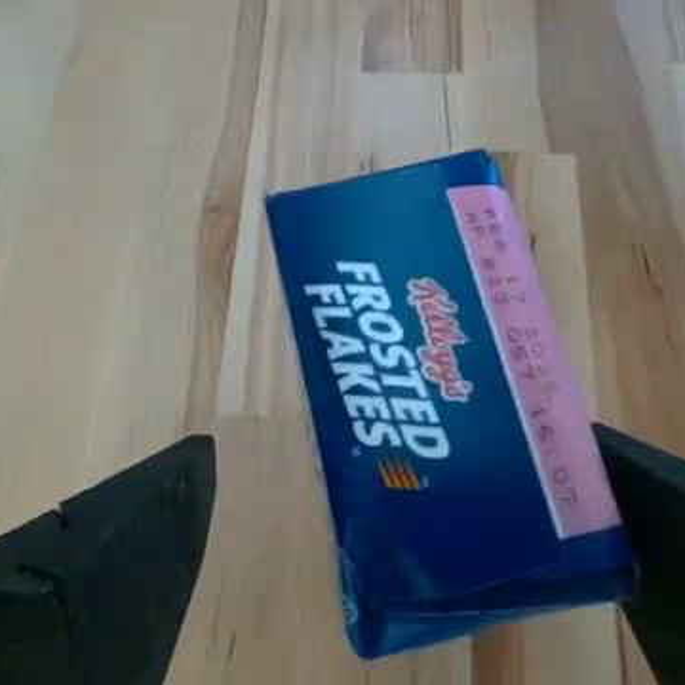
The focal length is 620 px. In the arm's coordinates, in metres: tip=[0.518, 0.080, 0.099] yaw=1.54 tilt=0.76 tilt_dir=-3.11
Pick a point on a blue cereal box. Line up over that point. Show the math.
Blue cereal box: at (482, 539)
Going straight down, the gripper lands at: (396, 446)
Error right in the picture ≈ 0.011 m
Error up in the picture ≈ -0.018 m
Picture right, in the arm's axes = (cos(yaw), sin(yaw)) = (cos(1.54), sin(1.54)) = (0.031, 1.000)
Picture up, in the arm's axes = (-sin(yaw), cos(yaw)) = (-1.000, 0.031)
Move = error right × picture right + error up × picture up = 0.011 × (0.031, 1.000) + (-0.018) × (-1.000, 0.031) = (0.018, 0.010) m
New position = tip + move = (0.518, 0.080) + (0.018, 0.010) = (0.536, 0.090) m
Length of the move = √(0.018² + 0.010²) = 0.021 m
Lined up already (within 0.02 m)? 0.021 ≥ 0.02, so no
